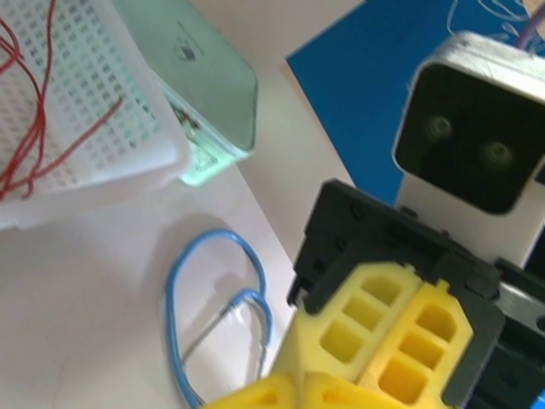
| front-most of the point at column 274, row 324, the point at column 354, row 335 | the point at column 354, row 335 |
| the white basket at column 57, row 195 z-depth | 30 centimetres |
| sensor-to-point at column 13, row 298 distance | 35 centimetres |
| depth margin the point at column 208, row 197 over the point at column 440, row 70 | 49 centimetres |
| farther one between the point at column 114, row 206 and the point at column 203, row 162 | the point at column 203, row 162 |
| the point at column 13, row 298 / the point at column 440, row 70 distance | 34 centimetres |
